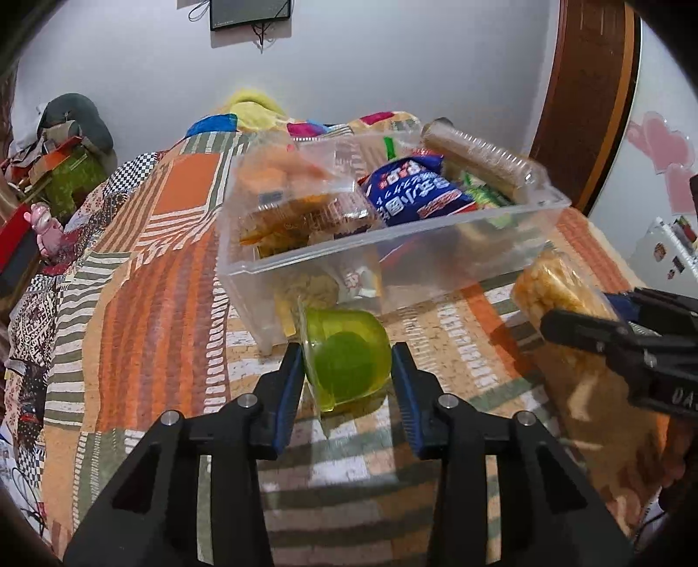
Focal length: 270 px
> Depth reading at pixel 427,353?
It's roughly 15.4 cm from the lens.
> Please tell me the depth of pixel 459,432 as seen from the camera.
Its depth is about 6.1 cm.
> Camera-to-pixel 128,300 range?
Roughly 20.3 cm from the viewpoint.
> farther from camera: pixel 358,196 or pixel 513,111?
Pixel 513,111 sits farther back.
> What's the straight distance from pixel 377,245 over to pixel 427,353?
Straight line: 7.6 cm.
